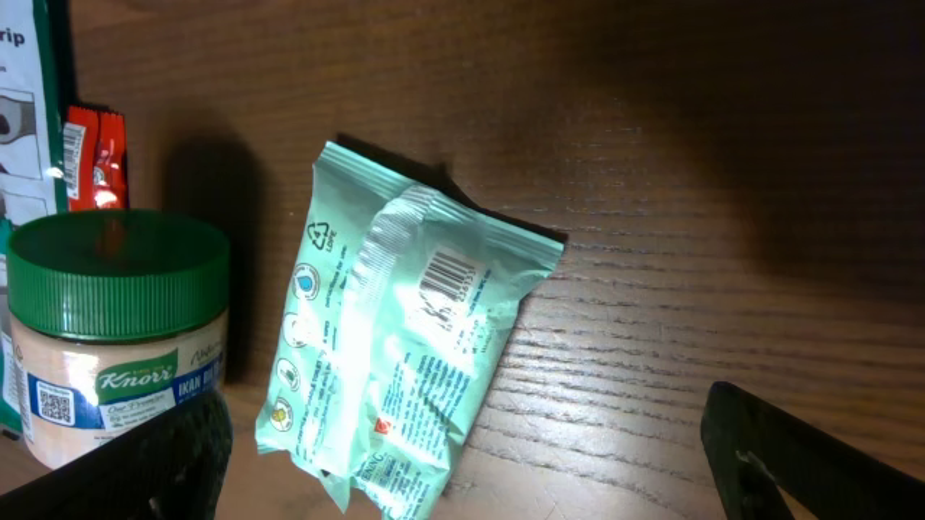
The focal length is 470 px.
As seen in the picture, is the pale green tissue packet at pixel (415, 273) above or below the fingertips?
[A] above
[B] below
A

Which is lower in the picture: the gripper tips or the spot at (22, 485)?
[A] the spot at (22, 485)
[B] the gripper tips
A

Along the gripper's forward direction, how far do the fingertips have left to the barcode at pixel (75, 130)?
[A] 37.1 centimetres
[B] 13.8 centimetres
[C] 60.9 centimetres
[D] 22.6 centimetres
B

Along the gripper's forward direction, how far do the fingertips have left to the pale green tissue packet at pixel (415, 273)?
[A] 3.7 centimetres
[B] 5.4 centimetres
B

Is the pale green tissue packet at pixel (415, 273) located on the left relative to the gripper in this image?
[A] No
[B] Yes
B

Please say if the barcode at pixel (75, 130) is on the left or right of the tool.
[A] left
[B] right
A

